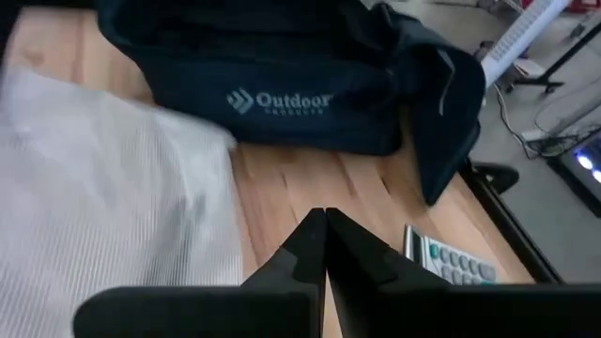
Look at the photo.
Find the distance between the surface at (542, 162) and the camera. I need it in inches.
88.4 inches
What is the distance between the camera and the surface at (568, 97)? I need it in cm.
293.6 centimetres
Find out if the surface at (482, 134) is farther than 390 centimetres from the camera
No
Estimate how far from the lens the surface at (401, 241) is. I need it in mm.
374 millimetres
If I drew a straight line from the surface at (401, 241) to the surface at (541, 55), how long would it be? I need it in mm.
3741 millimetres
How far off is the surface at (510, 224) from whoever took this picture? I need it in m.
0.416 metres
